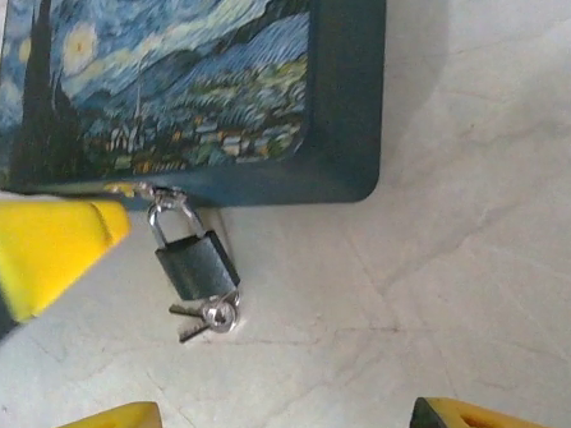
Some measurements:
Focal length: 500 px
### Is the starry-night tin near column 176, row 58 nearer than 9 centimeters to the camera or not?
no

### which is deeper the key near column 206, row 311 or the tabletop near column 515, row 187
Farther: the key

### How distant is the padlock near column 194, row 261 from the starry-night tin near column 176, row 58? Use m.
Best guess: 0.087 meters.

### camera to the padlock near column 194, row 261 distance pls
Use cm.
That's 22.4 centimeters.

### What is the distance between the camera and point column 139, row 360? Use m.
Maybe 0.269 meters.

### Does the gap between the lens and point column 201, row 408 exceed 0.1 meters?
yes

